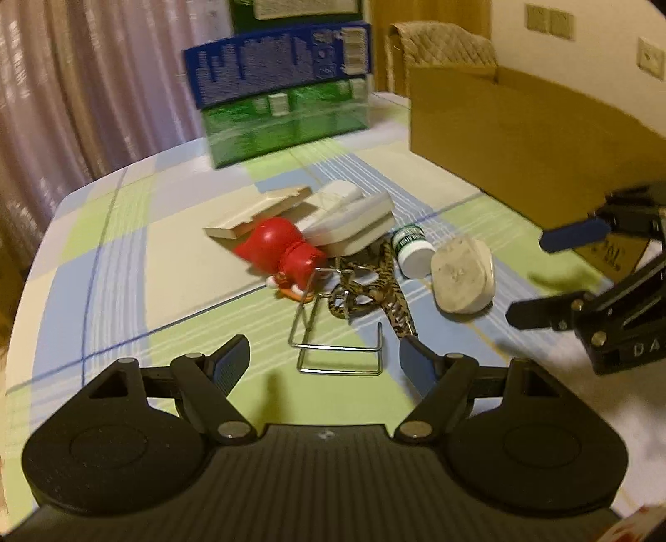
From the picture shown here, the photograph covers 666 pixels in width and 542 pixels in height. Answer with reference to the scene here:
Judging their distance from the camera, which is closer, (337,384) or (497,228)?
(337,384)

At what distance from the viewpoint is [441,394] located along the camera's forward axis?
0.074 metres

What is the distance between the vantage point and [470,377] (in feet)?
0.270

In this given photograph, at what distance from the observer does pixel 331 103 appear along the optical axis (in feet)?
1.406

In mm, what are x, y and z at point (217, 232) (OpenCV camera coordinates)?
(-98, -29, 267)

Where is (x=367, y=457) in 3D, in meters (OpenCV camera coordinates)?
(0.008, 0.038, 0.053)

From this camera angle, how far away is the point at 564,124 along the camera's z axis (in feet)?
0.629

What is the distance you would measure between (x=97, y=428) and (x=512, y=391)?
0.104 m

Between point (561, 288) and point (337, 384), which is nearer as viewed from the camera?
point (337, 384)

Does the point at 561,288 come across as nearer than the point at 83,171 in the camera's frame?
Yes

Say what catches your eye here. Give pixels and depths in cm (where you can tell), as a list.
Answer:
- red toy [283,250]: 23.0 cm
- wire clip [332,350]

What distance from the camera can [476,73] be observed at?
1.220 feet

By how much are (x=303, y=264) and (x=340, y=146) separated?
0.281 m

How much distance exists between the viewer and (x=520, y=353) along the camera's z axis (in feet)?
0.582

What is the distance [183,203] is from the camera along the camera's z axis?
1.180ft

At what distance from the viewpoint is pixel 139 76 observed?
0.934m

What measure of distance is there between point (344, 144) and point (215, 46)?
0.237 metres

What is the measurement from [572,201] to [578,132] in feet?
0.222
